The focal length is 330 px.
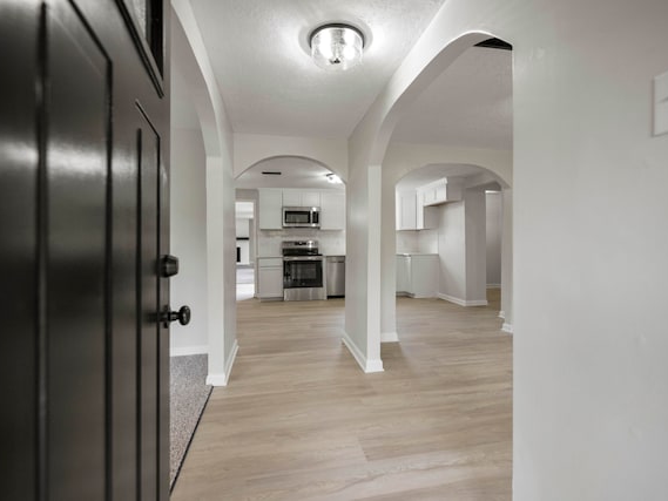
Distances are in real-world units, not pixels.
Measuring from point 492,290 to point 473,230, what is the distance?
2325 mm

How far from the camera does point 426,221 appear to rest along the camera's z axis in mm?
6577

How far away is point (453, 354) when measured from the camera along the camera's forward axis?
127 inches

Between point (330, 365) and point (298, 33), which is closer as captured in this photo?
point (298, 33)

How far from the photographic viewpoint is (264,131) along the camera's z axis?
3.25 metres

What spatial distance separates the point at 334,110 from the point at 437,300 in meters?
4.60

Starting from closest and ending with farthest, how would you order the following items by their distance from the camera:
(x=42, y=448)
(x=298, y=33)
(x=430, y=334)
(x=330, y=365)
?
(x=42, y=448)
(x=298, y=33)
(x=330, y=365)
(x=430, y=334)

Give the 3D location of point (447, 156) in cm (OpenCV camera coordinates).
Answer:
(136, -112, 385)

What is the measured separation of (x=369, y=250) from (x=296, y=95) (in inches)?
53.4

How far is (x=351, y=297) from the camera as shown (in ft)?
11.6

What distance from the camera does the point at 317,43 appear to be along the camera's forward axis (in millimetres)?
1743

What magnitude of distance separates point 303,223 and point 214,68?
15.0ft

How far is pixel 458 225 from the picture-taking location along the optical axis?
19.6 feet

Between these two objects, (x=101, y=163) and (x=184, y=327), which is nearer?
(x=101, y=163)

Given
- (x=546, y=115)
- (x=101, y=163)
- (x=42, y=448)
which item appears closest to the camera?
(x=42, y=448)

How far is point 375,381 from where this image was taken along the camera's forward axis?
8.57 feet

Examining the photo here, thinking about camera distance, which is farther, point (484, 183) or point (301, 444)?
point (484, 183)

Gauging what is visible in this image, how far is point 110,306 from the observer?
556 mm

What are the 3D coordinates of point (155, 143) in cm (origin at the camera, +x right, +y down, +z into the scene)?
(-44, -26, 82)

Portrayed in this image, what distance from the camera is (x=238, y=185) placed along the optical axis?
21.0ft

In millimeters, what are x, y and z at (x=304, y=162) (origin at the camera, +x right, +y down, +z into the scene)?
(-400, -1225, 4576)

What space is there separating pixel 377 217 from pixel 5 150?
102 inches

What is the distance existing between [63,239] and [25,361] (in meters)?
0.15
